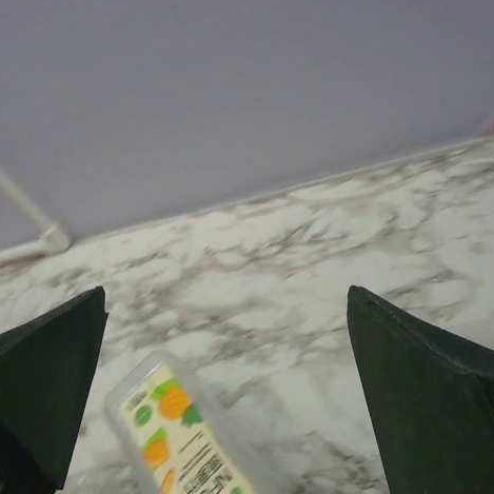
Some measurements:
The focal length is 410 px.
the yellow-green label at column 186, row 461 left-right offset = 3 centimetres left.
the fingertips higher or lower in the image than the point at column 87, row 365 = Higher.
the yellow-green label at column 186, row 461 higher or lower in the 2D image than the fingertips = Lower.
